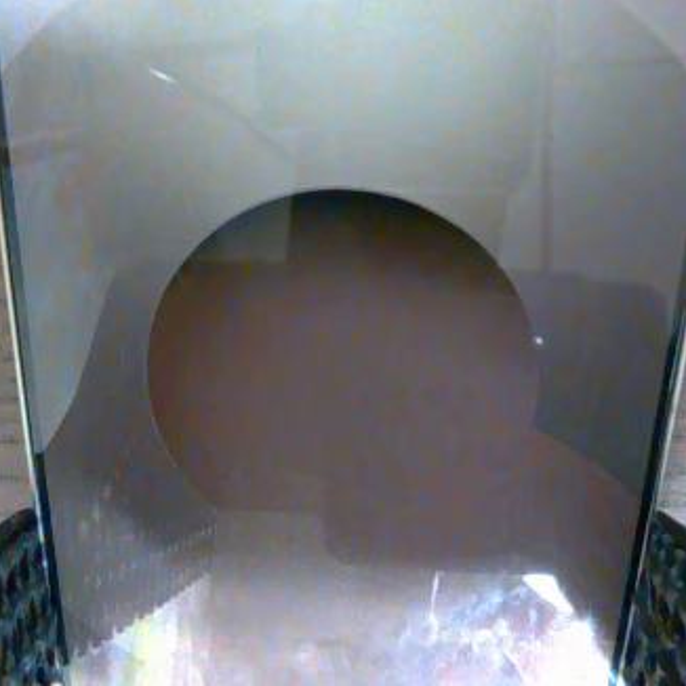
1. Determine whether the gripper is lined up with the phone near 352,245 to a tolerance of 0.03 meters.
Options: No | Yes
No
